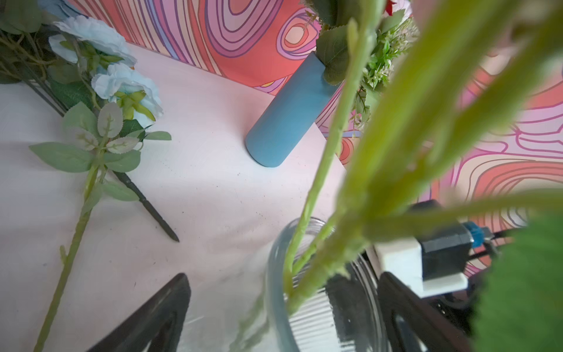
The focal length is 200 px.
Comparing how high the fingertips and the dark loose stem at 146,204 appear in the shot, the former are lower.
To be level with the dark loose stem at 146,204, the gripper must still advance 5.2 in.
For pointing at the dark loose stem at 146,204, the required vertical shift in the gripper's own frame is down.
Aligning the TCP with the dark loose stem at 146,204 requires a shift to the left.
